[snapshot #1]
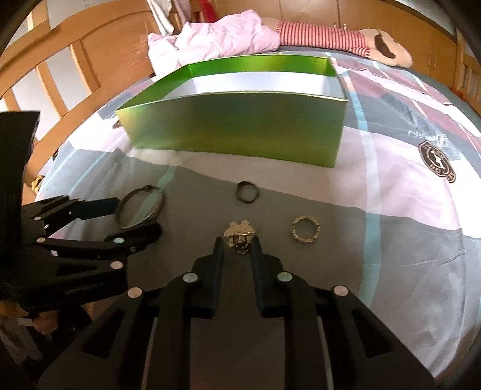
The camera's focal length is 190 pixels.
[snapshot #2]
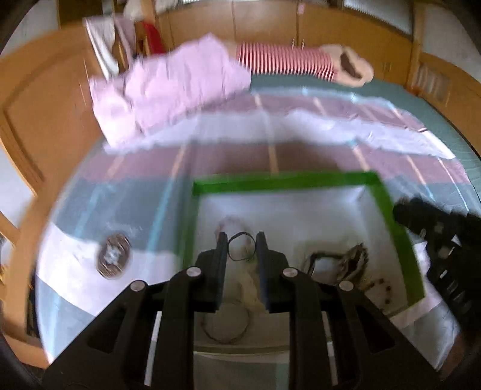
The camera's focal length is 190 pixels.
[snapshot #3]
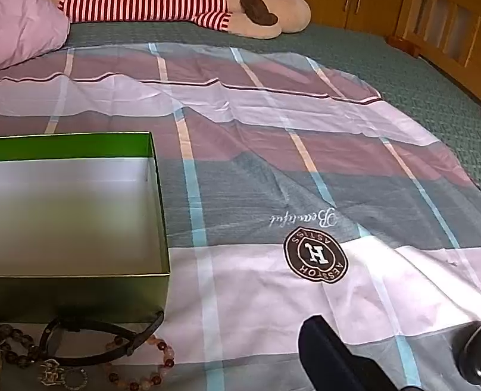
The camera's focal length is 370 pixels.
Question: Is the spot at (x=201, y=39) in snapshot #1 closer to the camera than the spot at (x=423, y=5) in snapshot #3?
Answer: Yes

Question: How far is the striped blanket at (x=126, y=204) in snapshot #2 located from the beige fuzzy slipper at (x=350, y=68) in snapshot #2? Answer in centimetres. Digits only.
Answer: 109.0

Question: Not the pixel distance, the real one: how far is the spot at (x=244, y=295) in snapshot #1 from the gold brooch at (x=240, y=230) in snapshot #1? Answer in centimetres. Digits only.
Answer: 4.5

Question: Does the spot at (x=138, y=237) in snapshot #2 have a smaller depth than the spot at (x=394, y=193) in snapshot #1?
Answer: No

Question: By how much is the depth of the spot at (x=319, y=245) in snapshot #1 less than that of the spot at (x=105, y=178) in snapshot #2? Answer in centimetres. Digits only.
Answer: 24.7

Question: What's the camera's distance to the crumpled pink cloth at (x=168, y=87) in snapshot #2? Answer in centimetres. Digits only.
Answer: 45.7

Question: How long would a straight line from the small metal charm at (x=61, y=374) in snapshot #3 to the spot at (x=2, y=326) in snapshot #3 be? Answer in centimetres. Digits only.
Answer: 7.3

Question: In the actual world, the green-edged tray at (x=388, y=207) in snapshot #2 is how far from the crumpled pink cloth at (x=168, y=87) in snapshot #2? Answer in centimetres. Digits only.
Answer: 59.4

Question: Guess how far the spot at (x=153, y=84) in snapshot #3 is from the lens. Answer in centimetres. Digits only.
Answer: 66.6

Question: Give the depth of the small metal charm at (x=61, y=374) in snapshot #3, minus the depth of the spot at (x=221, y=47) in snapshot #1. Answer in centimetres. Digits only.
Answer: -28.3

